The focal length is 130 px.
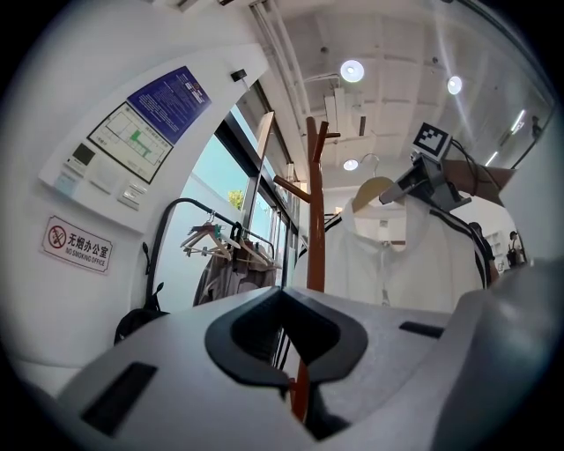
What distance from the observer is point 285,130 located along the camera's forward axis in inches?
118.85

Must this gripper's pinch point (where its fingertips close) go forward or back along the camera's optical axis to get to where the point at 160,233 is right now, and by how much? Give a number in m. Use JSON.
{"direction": "forward", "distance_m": 0.299}

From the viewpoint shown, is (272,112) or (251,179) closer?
(251,179)

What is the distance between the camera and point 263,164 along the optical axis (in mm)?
1839

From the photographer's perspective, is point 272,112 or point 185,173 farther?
point 272,112

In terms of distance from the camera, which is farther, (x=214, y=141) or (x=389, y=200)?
(x=214, y=141)

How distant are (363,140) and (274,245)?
4.424 metres

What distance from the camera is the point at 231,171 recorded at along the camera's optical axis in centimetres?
143.6

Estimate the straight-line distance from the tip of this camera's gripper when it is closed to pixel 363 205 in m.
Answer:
0.271

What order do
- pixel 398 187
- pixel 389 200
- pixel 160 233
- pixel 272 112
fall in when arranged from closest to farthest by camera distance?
1. pixel 398 187
2. pixel 389 200
3. pixel 160 233
4. pixel 272 112

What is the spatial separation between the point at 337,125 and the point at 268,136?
2.529 m

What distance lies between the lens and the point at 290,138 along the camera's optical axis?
10.641ft

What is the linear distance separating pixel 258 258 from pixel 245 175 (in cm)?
129.5

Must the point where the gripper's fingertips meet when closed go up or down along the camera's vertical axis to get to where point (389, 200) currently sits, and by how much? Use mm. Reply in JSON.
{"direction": "up", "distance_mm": 99}

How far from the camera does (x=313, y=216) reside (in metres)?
0.261

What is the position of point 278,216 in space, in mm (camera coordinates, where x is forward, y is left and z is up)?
(2481, 54, 115)

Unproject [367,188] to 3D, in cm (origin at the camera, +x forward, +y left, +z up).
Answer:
(27.8, -20.2, 7.9)

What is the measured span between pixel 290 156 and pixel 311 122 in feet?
12.523

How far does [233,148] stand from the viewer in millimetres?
1358

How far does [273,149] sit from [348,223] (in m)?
3.226

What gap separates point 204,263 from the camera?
89.5cm

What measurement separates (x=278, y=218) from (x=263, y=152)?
118.9cm

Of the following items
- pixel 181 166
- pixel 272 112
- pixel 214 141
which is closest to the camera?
pixel 181 166

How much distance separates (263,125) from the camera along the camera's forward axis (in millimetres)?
2262

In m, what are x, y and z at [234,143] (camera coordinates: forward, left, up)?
(1.327, 0.516, 0.891)

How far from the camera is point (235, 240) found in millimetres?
824

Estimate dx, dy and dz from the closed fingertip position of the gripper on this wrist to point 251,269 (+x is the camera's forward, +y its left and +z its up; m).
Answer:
(0.713, 0.197, -0.255)
